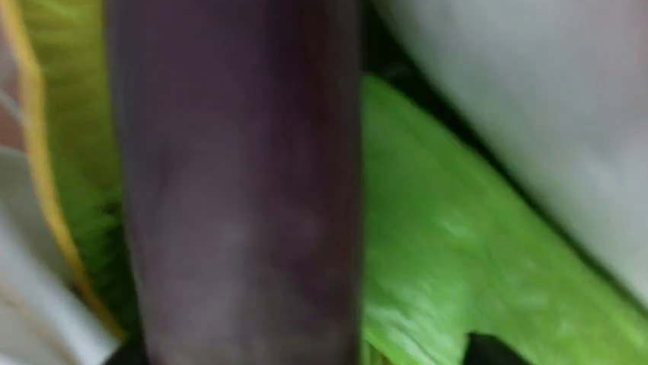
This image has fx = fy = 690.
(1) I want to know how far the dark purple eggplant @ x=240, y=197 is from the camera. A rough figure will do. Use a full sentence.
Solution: The camera sees the dark purple eggplant @ x=240, y=197 at a depth of 86 mm.
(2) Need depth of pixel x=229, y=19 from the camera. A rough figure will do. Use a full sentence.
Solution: Relative to the camera, pixel x=229, y=19 sits at a depth of 87 mm.
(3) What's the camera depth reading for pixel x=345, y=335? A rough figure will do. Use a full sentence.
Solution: Measured from the camera, pixel x=345, y=335 is 94 mm away.
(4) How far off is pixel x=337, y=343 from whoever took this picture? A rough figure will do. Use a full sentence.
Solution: From the look of it, pixel x=337, y=343 is 93 mm from the camera.
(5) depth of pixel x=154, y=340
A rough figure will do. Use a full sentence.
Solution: The camera is separated from pixel x=154, y=340 by 94 mm.
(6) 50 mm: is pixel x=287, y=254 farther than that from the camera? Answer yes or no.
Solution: Yes
